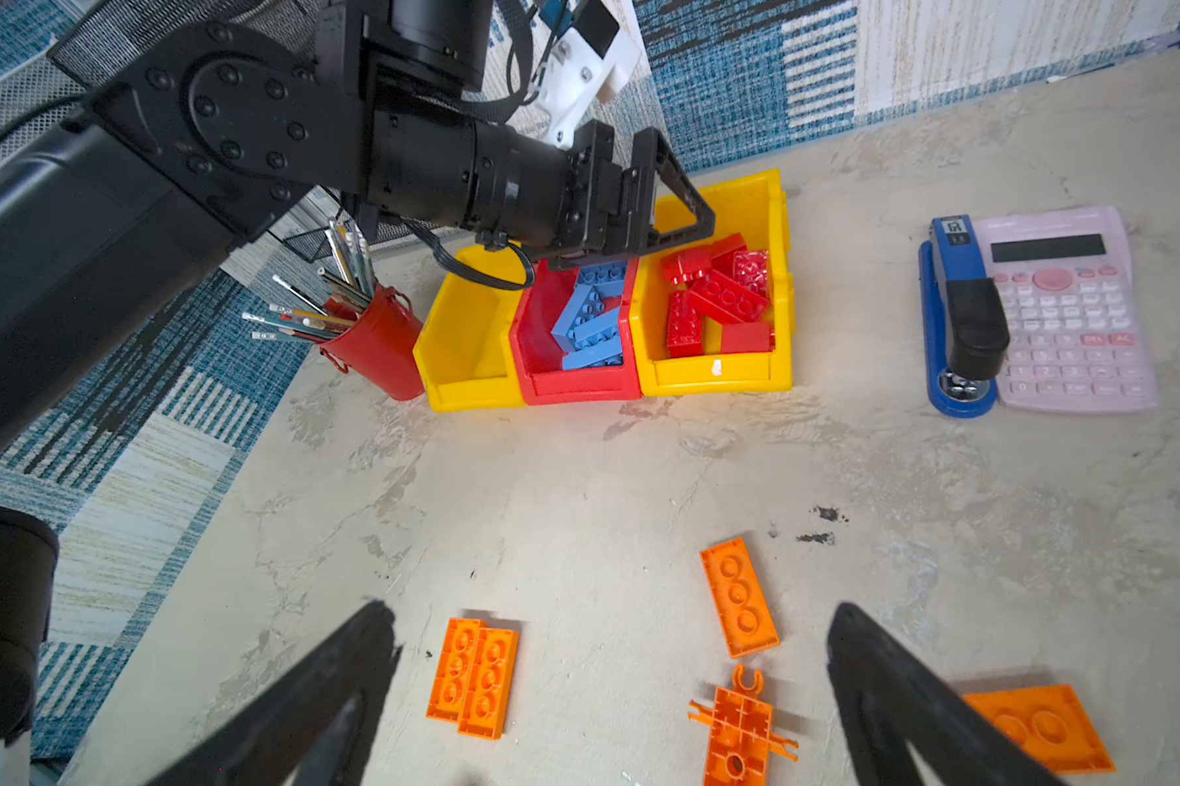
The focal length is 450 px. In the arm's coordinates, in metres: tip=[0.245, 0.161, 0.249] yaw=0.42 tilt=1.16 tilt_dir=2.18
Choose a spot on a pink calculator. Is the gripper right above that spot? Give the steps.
Pink calculator: pixel (1058, 258)
Going straight down, the gripper lands at: (755, 707)
Offset right in the picture ~ 0.261 m
Offset up in the picture ~ 0.239 m
Picture right, in the arm's axes = (cos(yaw), sin(yaw)) = (cos(0.42), sin(0.42)) = (0.913, 0.408)
Picture up, in the arm's axes = (-sin(yaw), cos(yaw)) = (-0.408, 0.913)
Move = offset right * picture right + offset up * picture up = 0.261 * (0.913, 0.408) + 0.239 * (-0.408, 0.913) = (0.141, 0.325) m
Goal = tip + move = (0.245, 0.161) + (0.141, 0.325) = (0.386, 0.486) m
Distance to move = sqrt(0.141**2 + 0.325**2) = 0.354 m
Lined up (within 0.02 m)? 0.354 >= 0.02, so no
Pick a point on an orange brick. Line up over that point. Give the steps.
Orange brick: pixel (747, 623)
Going straight down, the gripper lands at: (755, 707)
Offset right in the picture ~ 0.002 m
Offset up in the picture ~ 0.043 m
Picture right, in the arm's axes = (cos(yaw), sin(yaw)) = (cos(0.42), sin(0.42)) = (0.913, 0.408)
Picture up, in the arm's axes = (-sin(yaw), cos(yaw)) = (-0.408, 0.913)
Move = offset right * picture right + offset up * picture up = 0.002 * (0.913, 0.408) + 0.043 * (-0.408, 0.913) = (-0.016, 0.040) m
Goal = tip + move = (0.245, 0.161) + (-0.016, 0.040) = (0.229, 0.201) m
Distance to move = sqrt((-0.016)**2 + 0.040**2) = 0.043 m
Lined up before moving (within 0.02 m)? 0.043 >= 0.02, so no
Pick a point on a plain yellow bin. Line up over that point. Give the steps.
Plain yellow bin: pixel (747, 201)
Going straight down, the gripper lands at: (755, 707)
Offset right in the picture ~ 0.072 m
Offset up in the picture ~ 0.350 m
Picture right, in the arm's axes = (cos(yaw), sin(yaw)) = (cos(0.42), sin(0.42)) = (0.913, 0.408)
Picture up, in the arm's axes = (-sin(yaw), cos(yaw)) = (-0.408, 0.913)
Move = offset right * picture right + offset up * picture up = 0.072 * (0.913, 0.408) + 0.350 * (-0.408, 0.913) = (-0.077, 0.349) m
Goal = tip + move = (0.245, 0.161) + (-0.077, 0.349) = (0.168, 0.510) m
Distance to move = sqrt((-0.077)**2 + 0.349**2) = 0.357 m
Lined up before moving (within 0.02 m)? 0.357 >= 0.02, so no
